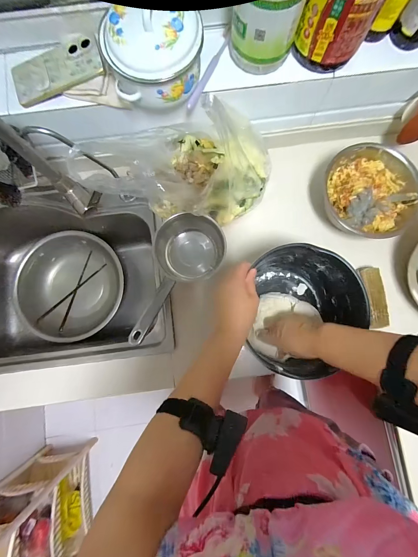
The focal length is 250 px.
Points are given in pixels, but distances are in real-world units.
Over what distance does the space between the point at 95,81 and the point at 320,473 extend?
74.5 cm

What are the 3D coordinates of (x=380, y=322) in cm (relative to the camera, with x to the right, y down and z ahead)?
(37.8, 9.8, 54.5)

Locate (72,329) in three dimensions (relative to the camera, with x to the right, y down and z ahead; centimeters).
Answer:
(-40.8, 15.2, 74.6)

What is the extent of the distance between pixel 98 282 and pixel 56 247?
162 millimetres

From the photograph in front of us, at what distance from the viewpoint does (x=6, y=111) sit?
463 millimetres

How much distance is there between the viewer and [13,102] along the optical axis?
0.47 m

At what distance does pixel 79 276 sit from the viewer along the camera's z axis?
30.23 inches

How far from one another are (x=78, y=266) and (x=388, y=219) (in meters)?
0.83

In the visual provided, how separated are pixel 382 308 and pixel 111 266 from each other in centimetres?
72.0

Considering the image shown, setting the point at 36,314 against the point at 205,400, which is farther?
the point at 36,314

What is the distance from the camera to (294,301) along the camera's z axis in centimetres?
52.6

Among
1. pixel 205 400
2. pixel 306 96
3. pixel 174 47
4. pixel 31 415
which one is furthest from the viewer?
pixel 31 415

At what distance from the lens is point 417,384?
0.26 meters

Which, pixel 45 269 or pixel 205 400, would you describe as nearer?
pixel 205 400

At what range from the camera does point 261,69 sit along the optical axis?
1.536 ft

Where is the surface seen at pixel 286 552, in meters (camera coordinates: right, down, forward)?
(0.065, 0.232, 0.209)

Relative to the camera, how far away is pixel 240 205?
58.0 cm

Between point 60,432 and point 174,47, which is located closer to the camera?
point 174,47

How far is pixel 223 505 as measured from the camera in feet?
1.11

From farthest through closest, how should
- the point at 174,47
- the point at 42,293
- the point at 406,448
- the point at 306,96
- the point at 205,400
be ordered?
1. the point at 42,293
2. the point at 306,96
3. the point at 406,448
4. the point at 174,47
5. the point at 205,400

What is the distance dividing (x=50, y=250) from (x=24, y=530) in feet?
3.15

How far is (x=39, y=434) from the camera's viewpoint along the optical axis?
4.561 ft

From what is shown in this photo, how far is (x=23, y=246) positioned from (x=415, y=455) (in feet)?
3.85
